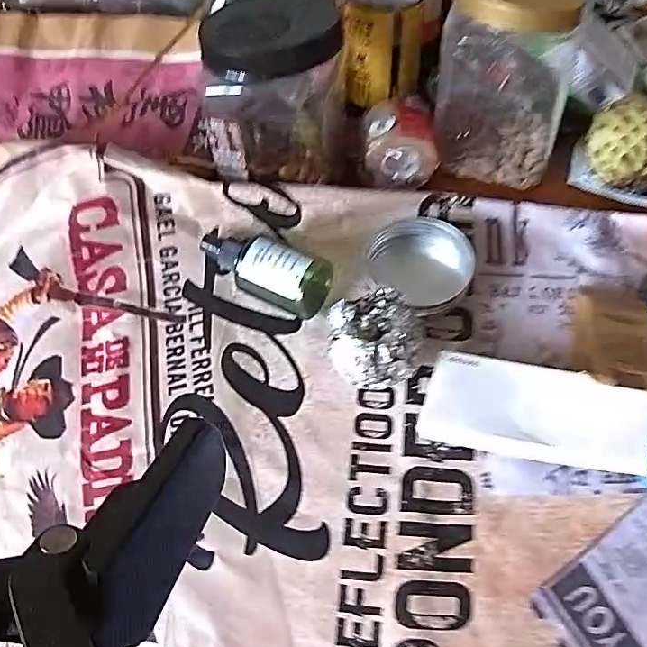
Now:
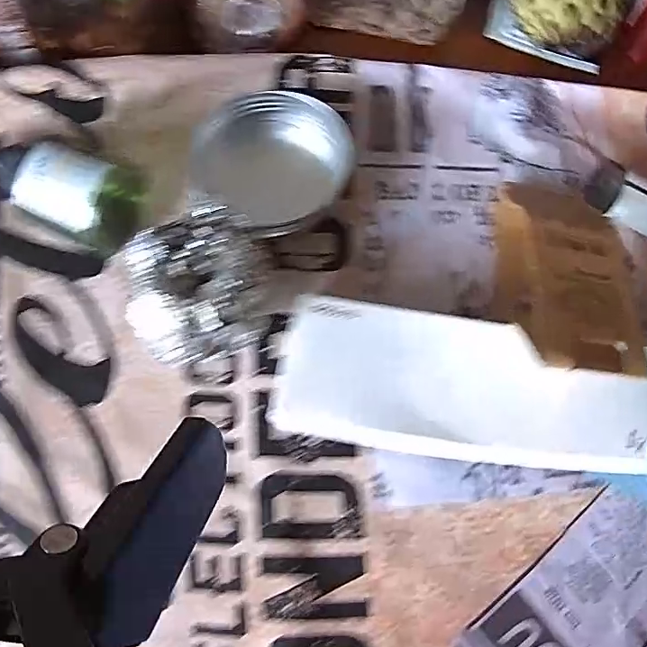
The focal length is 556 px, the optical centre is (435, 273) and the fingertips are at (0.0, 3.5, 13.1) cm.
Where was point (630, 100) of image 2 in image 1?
out of view
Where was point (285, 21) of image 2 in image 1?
[424, 168]
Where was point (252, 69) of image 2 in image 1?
[403, 202]
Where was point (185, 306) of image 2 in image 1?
[369, 347]
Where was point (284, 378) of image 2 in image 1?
[424, 406]
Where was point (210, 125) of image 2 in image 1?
[375, 240]
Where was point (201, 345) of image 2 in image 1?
[379, 373]
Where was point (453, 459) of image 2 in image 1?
[539, 460]
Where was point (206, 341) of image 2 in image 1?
[383, 371]
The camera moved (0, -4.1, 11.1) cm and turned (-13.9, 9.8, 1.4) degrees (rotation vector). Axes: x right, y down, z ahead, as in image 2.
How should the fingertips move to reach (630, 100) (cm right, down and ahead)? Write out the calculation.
In image 1: out of view, so can't triangulate
Depth by eye ≈ 30.8 cm
Right of the camera ≈ 11.7 cm
Down from the camera ≈ -10.4 cm
Offset = (right, down, depth) - fingertips = (11.7, -10.4, 30.8) - (0.0, 3.5, 13.1) = (11.7, -13.9, 17.7) cm
Between the fingers? no
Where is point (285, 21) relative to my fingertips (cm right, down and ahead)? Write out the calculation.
In image 1: (424, 168)
Lens distortion: too large to triangulate
Depth by eye ≈ 25.8 cm
Right of the camera ≈ -7.8 cm
Down from the camera ≈ -13.0 cm
Offset = (right, down, depth) - fingertips = (-7.8, -13.0, 25.8) - (0.0, 3.5, 13.1) = (-7.8, -16.5, 12.7) cm
Between the fingers? no
